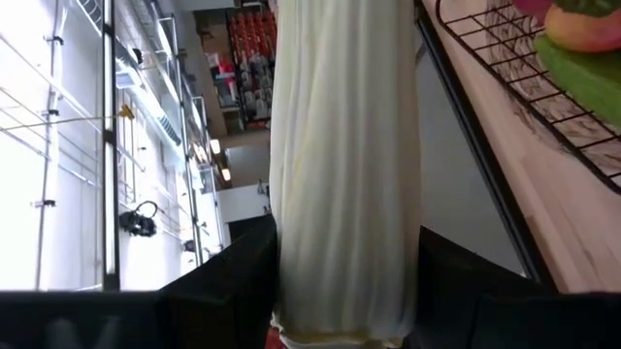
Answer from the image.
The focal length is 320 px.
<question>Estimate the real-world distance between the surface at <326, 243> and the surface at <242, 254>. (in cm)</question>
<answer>2.1 centimetres</answer>
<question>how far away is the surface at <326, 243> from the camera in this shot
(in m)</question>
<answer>0.081 metres</answer>
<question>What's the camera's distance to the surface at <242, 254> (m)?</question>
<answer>0.074 metres</answer>
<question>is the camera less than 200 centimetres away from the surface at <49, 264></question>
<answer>no</answer>
